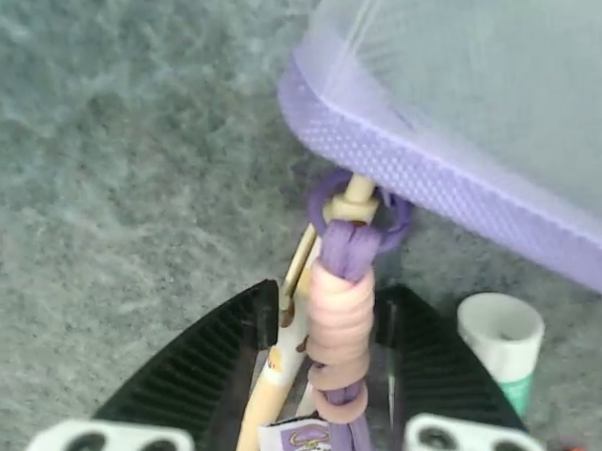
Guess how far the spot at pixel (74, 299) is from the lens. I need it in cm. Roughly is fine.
14 cm
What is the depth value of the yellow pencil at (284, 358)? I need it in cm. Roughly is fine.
13 cm
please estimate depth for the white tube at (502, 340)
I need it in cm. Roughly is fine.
10 cm
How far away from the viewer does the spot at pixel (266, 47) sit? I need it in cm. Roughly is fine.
9 cm
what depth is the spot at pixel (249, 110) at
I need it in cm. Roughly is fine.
10 cm
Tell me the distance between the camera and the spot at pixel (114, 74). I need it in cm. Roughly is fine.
10 cm
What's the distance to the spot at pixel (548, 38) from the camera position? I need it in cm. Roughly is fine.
8 cm
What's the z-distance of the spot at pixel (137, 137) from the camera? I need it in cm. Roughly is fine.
11 cm
